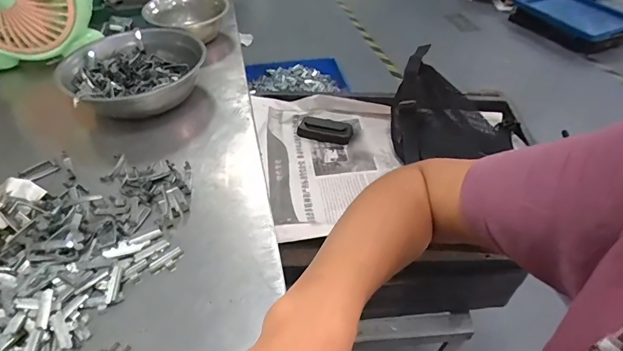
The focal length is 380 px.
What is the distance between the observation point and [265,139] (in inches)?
27.90

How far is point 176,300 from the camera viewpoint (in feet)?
1.128

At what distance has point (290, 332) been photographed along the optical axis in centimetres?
20.2

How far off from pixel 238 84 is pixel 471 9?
225.9cm

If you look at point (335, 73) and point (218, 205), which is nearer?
point (218, 205)

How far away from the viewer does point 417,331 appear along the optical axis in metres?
0.712

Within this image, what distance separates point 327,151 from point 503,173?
0.454m

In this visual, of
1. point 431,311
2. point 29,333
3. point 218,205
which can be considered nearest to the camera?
point 29,333

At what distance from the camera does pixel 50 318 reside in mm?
323

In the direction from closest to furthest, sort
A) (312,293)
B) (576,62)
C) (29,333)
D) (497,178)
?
(312,293) → (497,178) → (29,333) → (576,62)

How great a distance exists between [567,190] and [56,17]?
696mm

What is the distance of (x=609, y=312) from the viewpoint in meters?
0.192

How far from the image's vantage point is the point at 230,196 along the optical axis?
1.434ft

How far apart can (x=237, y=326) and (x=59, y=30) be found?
1.814ft

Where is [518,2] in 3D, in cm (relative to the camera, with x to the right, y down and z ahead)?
(129.1, -107.4, 237.6)

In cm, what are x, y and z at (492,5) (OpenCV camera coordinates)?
(116.1, -108.9, 243.8)

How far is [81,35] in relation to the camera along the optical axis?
61.5cm

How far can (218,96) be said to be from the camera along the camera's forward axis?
23.04 inches

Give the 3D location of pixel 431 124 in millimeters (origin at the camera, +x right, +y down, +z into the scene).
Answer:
(213, -91, 679)

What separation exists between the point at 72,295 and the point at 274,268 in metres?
0.180

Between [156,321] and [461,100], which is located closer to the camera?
[156,321]

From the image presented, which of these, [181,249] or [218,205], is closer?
[181,249]
